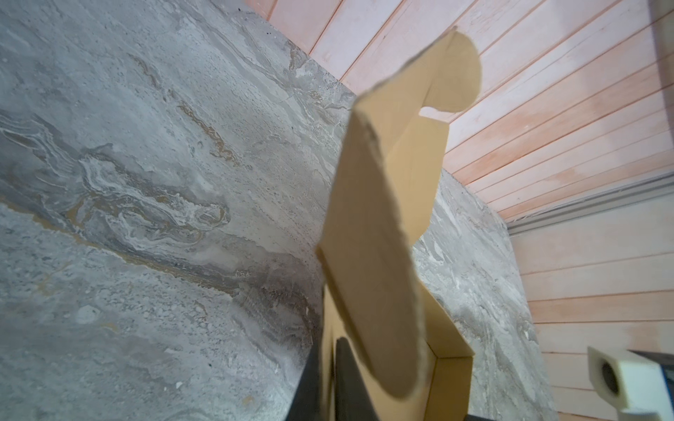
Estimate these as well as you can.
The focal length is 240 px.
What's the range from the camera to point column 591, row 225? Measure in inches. From where the picture was taken, point column 591, row 225 is about 24.1 in away.
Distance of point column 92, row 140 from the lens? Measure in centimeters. Along the camera's viewing axis, point column 92, row 140 is 17.3 cm out.
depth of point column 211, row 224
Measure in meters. Measured from the camera, point column 211, row 224 is 0.205 m away.
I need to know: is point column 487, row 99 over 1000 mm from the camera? nope
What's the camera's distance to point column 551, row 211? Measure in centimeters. Point column 551, row 211 lies at roughly 66.7 cm from the camera.
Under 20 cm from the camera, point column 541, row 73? nope
